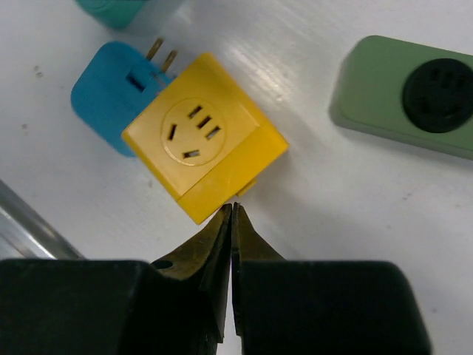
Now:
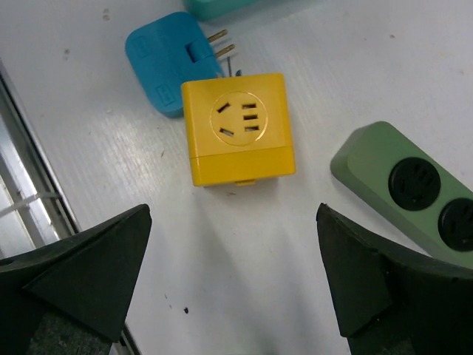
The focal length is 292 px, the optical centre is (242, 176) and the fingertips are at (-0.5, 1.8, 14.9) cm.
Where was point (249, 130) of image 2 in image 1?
[211, 135]
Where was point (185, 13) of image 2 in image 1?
[112, 42]
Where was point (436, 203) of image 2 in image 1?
out of view
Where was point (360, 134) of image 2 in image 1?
[346, 65]
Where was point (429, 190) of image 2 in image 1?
[465, 95]
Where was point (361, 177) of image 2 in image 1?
[365, 119]
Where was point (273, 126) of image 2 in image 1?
[233, 115]
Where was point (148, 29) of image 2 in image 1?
[85, 80]
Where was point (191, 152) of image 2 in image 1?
[174, 194]
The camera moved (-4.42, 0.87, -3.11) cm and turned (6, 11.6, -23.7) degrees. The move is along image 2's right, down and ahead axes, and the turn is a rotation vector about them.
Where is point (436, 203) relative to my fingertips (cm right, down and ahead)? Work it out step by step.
In image 1: out of view, so can't triangulate
Estimated depth ≈ 19.7 cm
Right of the camera ≈ 13.3 cm
Down from the camera ≈ 1.8 cm
Offset = (right, down, depth) - fingertips = (13.3, 1.8, 19.7) - (-0.5, 1.8, 14.9) = (13.8, 0.0, 4.8) cm
If I closed now, would that point be between the fingertips? no
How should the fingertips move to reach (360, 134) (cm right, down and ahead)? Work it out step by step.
In image 1: (346, 65)
Lens distortion: small
Corrected for the turn = (346, 65) rotated by (-6, -11.6, 23.7) degrees = (309, 138)
Parallax in x = 309 - 360 = -51 px
Pixels from centre = 309 - 242 = 67 px
Depth = (focal length * move right - pixels from centre * move ahead) / parallax = (292 * (-4.42) - 67 * (-3.11)) / (-51) = (-1290.64 - (-208.37)) / (-51) = -1082.27 / (-51) = 21.2 cm
Right of the camera = (x - centre x) * depth / focal length = (360 - 242) * 21.2 / 292 = 8.6 cm
Down from the camera = (y - centre y) * depth / focal length = (134 - 176) * 21.2 / 292 = -3.0 cm
Offset = (right, down, depth) - fingertips = (8.6, -3.0, 21.2) - (-0.5, 1.8, 14.9) = (9.1, -4.8, 6.3) cm
If I closed now, would that point be between the fingertips? no
